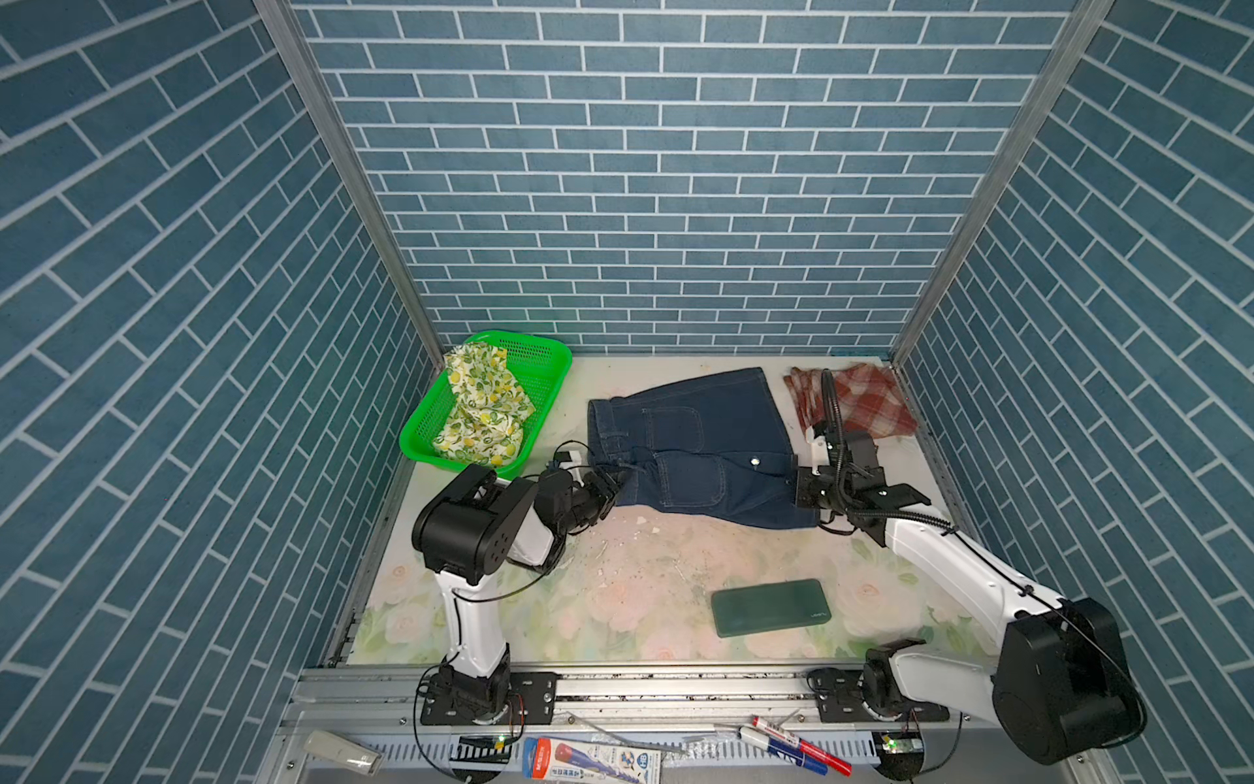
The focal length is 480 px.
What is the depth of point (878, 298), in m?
1.145
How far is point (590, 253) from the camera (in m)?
1.049
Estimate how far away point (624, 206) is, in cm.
96.6
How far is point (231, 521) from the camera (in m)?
0.643
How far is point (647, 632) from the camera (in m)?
0.822
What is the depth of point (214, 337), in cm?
62.1
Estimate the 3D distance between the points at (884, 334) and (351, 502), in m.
1.252
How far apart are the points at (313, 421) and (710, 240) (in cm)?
81.7
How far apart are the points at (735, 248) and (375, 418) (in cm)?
84.3
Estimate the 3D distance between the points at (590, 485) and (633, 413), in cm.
27.7
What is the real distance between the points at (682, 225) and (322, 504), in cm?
85.1
